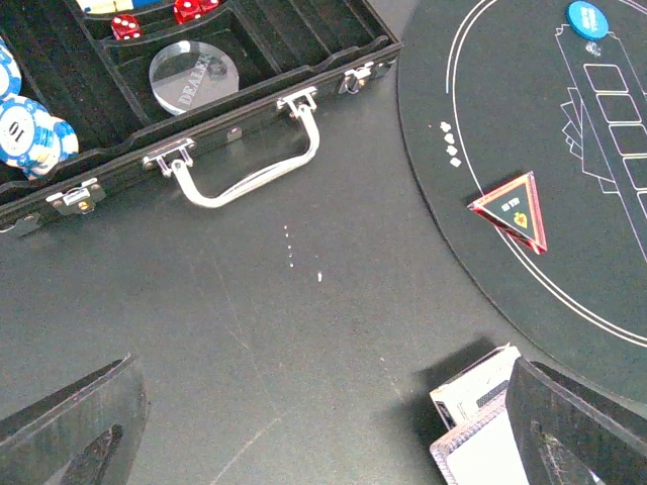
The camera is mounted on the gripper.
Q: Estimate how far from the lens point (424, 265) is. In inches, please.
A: approx. 11.3 inches
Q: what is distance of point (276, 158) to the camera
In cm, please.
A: approx. 28.7 centimeters
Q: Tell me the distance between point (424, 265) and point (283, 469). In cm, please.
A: approx. 16.2 centimeters
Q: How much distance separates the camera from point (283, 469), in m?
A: approx. 0.227 meters
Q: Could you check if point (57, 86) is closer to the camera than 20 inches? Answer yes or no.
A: yes
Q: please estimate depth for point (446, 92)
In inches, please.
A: approx. 13.4 inches
